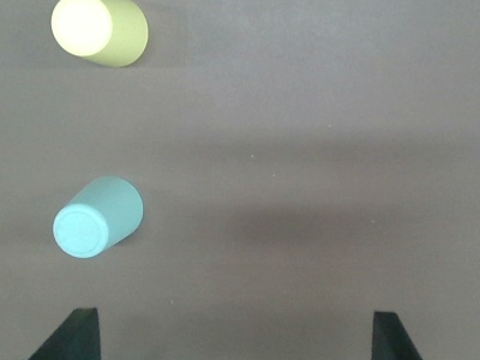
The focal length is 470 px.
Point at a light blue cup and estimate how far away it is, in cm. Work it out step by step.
Position in the image: (105, 211)
Edges: (65, 250), (133, 187)
Span in the image = sqrt((133 - 65)**2 + (250 - 187)**2) = 93 px
Physical span ~ 9.9 cm
Depth = focal length * physical span / span in the image = 470 * 9.9 / 93 = 50.0 cm
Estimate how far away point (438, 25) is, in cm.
48.6
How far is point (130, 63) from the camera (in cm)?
50.1
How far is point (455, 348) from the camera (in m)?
0.547
